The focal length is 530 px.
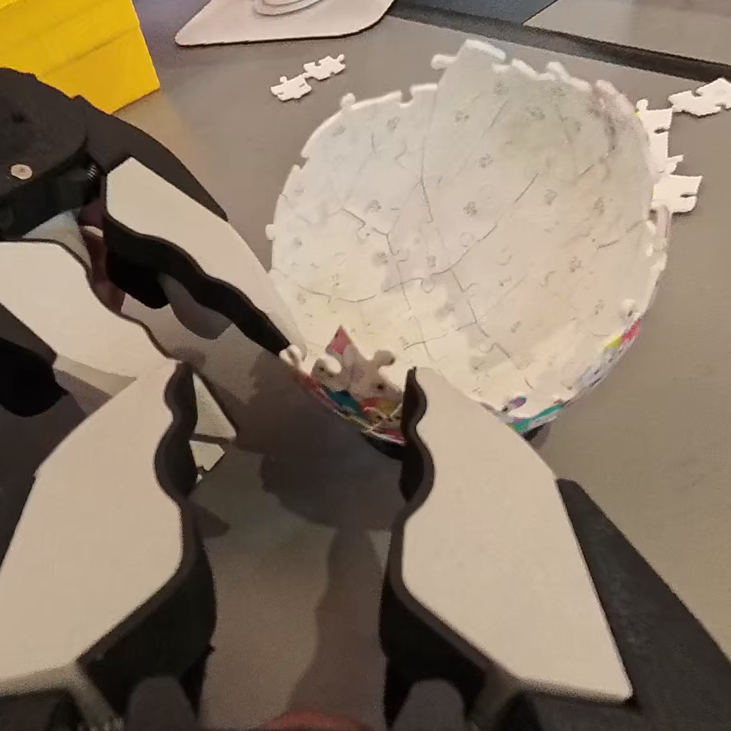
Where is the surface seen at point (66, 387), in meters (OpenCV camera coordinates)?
(-0.089, 0.007, 0.145)

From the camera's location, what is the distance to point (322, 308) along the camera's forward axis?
211 millimetres

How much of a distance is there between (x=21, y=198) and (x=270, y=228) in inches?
3.29

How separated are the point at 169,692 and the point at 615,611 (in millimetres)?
57

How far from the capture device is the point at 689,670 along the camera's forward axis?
0.065 metres

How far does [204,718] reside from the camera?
16.5 centimetres

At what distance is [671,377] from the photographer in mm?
230

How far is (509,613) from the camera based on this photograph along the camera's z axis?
6.9 centimetres

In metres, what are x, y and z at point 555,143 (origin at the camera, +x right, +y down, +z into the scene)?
(0.059, -0.071, 0.190)

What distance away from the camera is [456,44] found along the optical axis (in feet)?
1.460

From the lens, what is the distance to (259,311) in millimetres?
174

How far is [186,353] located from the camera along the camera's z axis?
10.95 inches

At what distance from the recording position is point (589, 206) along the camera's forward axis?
18.5 cm

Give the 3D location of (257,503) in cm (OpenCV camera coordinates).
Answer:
(-4.8, 6.0, 21.6)

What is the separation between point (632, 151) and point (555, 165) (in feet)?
0.089
